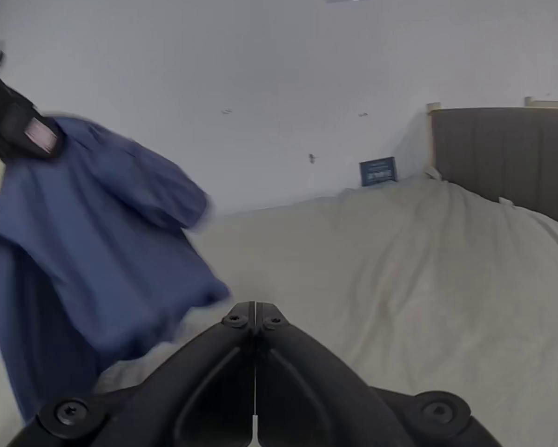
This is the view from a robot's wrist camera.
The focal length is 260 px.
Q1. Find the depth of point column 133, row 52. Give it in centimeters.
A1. ~98.1 cm.

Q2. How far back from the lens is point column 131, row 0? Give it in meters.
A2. ~0.870 m.

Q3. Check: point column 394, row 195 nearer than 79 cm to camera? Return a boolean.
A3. False

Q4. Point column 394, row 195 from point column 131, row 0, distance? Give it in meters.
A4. ~1.581 m.

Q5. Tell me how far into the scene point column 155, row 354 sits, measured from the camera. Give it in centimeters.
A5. ~42.4 cm.

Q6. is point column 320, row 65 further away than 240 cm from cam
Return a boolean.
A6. False

